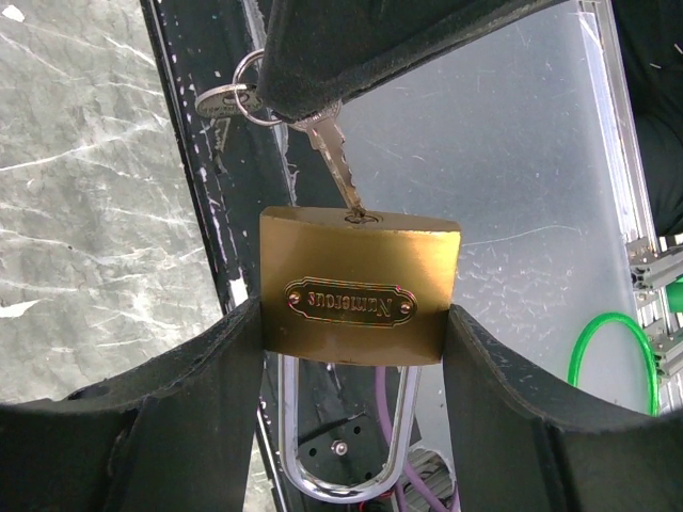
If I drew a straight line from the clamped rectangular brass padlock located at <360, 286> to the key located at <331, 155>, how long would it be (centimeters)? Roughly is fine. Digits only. 4
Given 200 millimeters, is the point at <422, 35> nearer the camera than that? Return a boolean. True
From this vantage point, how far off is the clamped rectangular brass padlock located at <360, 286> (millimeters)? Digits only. 131
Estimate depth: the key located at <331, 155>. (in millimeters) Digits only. 127
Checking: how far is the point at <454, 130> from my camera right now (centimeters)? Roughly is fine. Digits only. 45
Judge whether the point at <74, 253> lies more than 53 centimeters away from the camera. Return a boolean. False
